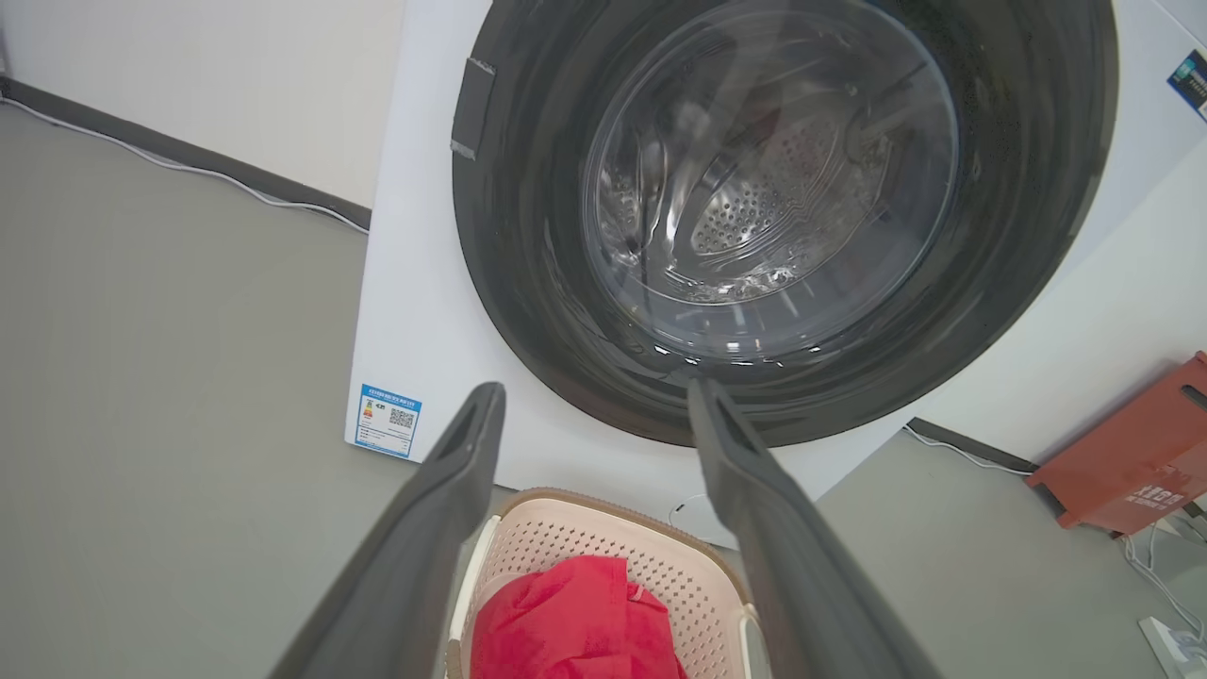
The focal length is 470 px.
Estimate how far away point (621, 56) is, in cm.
35.1
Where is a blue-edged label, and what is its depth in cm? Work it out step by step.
Pixel: (388, 418)
Edge pixels: (358, 414), (415, 429)
Apparent size = √((415 − 358)² + (429 − 414)²) = 59 px
Physical size ≈ 7.9 cm
Depth = focal length × physical size ÷ apparent size = 470 × 7.9 ÷ 59 = 62.9 cm
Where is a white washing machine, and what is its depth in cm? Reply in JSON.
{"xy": [765, 194], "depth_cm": 44.8}
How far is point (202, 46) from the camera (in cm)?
98.5
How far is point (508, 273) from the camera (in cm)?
44.1
